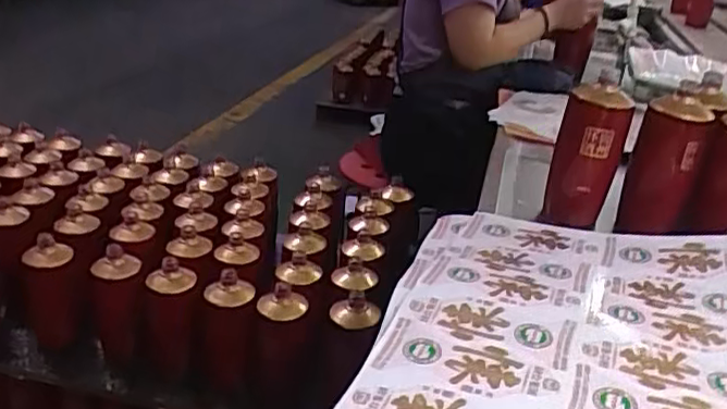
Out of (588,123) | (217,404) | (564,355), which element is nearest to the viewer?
(564,355)

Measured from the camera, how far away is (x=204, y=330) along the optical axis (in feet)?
3.50

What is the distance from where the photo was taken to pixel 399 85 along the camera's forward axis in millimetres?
1636

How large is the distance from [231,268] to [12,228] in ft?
1.34

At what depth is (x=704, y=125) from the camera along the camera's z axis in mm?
857

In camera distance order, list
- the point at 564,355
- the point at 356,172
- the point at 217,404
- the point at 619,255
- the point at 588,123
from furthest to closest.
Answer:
the point at 356,172 > the point at 217,404 > the point at 588,123 > the point at 619,255 > the point at 564,355

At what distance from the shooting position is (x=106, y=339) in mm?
1093

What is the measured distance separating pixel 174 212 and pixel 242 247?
0.20 meters

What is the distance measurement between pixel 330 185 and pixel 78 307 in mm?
587

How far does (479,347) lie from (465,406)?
8.1 centimetres

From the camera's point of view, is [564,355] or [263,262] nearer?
[564,355]

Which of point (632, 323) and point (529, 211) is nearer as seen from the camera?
point (632, 323)

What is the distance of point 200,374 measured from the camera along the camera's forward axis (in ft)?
3.61

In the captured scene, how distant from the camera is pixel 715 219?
0.87 meters

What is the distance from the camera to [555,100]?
1470 mm

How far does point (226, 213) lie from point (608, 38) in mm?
1558

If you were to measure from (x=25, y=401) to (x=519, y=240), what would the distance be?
97.5 cm

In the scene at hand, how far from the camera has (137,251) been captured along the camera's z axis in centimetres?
115.0

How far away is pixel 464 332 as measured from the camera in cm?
63.8

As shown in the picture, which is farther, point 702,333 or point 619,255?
point 619,255

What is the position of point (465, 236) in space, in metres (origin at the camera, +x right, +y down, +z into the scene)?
(0.124, 0.039, 0.831)

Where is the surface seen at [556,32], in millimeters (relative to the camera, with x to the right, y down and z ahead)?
(474, -424, 1670)

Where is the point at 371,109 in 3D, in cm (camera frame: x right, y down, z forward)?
(3.4, -39.9, 284.9)
